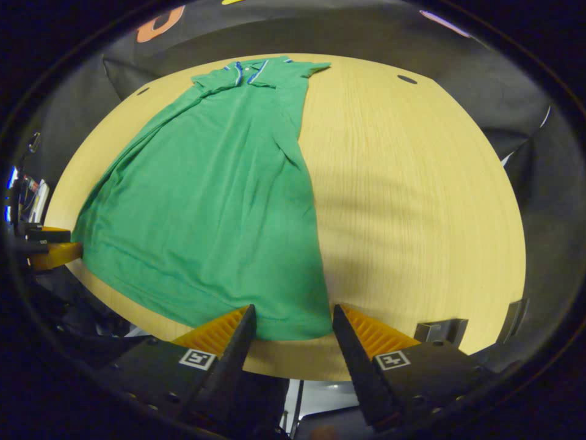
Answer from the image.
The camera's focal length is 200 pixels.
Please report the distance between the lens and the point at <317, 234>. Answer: Close to 6.1 in.
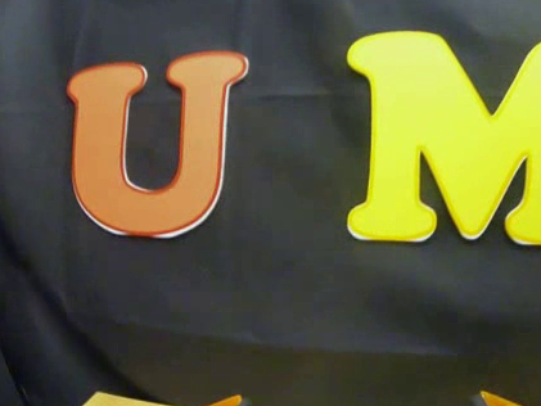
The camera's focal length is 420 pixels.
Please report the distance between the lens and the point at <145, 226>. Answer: Close to 19.7 in.
